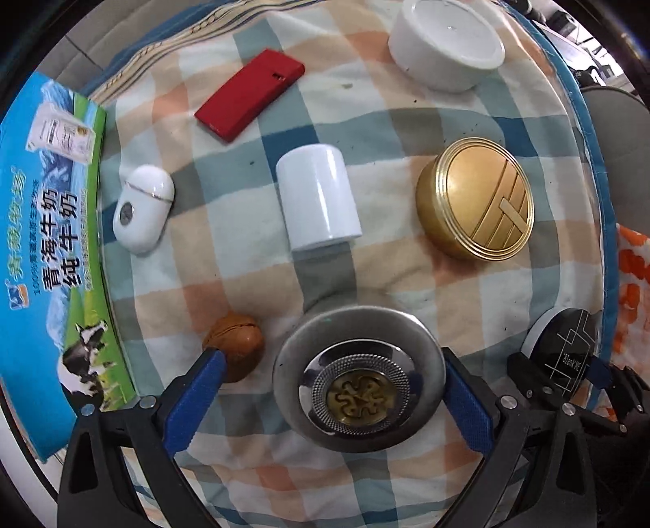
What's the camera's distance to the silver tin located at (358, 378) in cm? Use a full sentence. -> Measured from the camera, the silver tin located at (358, 378) is 8.7cm away.
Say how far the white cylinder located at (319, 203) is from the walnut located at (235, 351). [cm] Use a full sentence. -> The vector from the white cylinder located at (319, 203) to the walnut located at (235, 351) has a length of 8.1cm.
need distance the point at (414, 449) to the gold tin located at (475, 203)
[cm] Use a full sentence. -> The distance of the point at (414, 449) from the gold tin located at (475, 203) is about 15.4cm.
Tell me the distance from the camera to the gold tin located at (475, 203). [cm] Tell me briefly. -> The depth of the gold tin located at (475, 203) is 9.6cm.
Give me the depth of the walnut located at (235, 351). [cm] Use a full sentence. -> The camera sees the walnut located at (235, 351) at a depth of 11.4cm.
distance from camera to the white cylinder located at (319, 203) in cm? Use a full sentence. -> The camera sees the white cylinder located at (319, 203) at a depth of 9.8cm.
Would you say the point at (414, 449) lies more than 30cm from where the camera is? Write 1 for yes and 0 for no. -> 0
